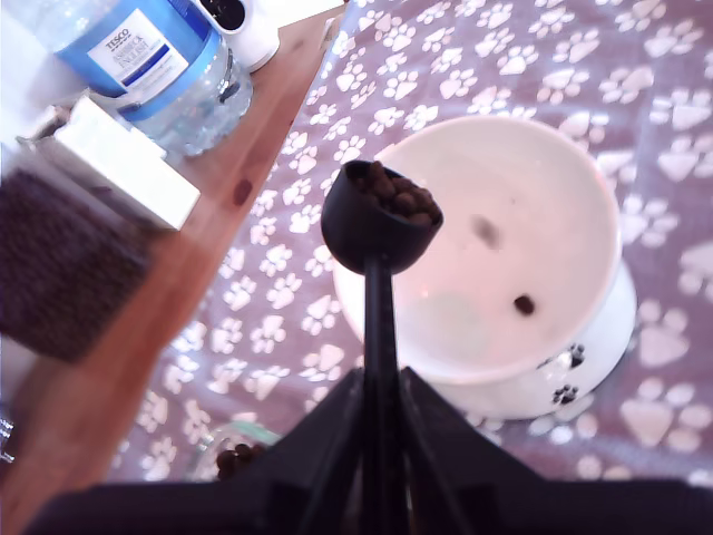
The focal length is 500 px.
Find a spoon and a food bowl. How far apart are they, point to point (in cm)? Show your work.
Spoon: at (379, 239), depth ≈ 18.3 cm
Food bowl: at (525, 367), depth ≈ 20.3 cm
Gap in the image plane ≈ 7.7 cm
Depth gap = 20.3 − 18.3 = 2.0 cm
Distance = √(gap in the image plane² + depth gap²) = √(7.7² + 2.0²) = 8.0 cm
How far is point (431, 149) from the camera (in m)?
0.26
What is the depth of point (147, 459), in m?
0.38
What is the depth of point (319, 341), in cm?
34.7
